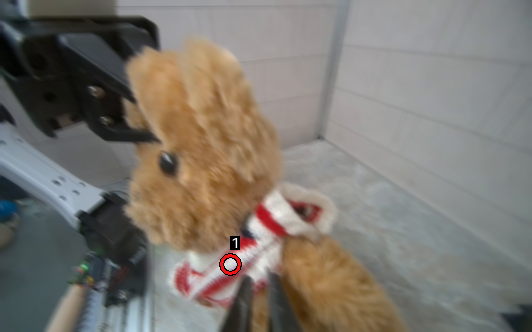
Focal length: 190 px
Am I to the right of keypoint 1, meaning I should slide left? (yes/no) yes
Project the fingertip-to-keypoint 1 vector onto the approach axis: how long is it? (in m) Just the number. 0.015
